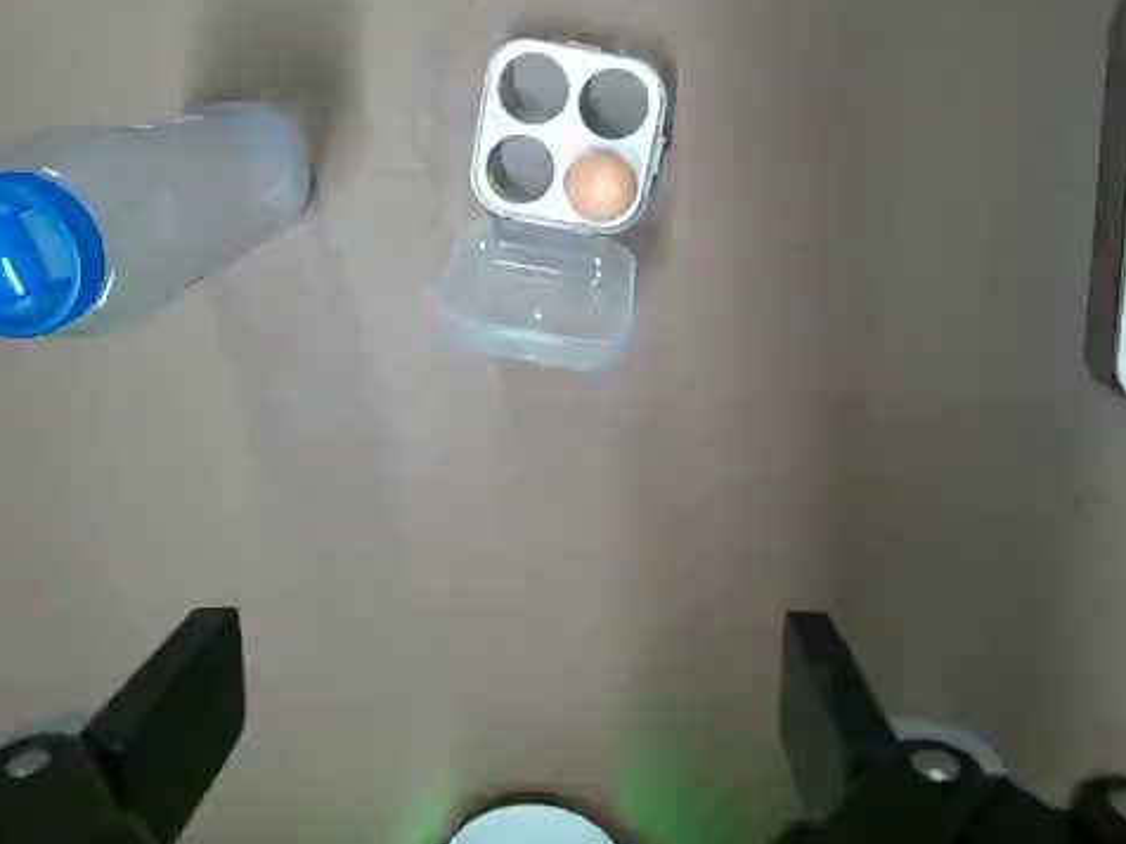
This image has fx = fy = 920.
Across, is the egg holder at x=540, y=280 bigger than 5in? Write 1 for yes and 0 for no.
0

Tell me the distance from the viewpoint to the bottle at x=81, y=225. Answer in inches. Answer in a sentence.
The depth of the bottle at x=81, y=225 is 13.7in.

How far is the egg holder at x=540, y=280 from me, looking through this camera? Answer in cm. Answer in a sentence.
Measured from the camera, the egg holder at x=540, y=280 is 52.7cm away.

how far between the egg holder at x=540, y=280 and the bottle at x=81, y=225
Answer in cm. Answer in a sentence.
Measured in 3D, the distance from the egg holder at x=540, y=280 to the bottle at x=81, y=225 is 24.7cm.

